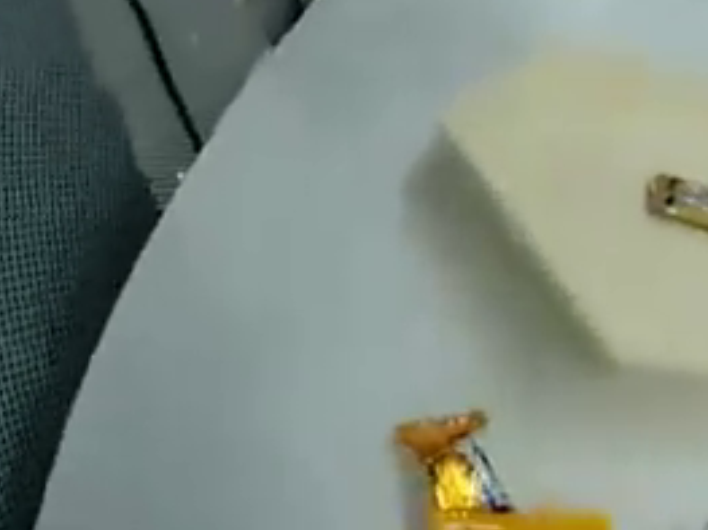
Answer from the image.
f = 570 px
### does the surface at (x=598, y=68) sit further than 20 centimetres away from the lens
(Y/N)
Y.

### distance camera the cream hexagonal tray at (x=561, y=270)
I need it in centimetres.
16.9 centimetres.

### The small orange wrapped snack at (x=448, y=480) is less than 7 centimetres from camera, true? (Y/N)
N.

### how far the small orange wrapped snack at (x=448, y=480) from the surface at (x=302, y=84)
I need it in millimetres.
220 millimetres.

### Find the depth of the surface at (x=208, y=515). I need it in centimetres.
15.2 centimetres.

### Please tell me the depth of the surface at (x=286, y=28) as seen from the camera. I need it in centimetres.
37.5 centimetres.

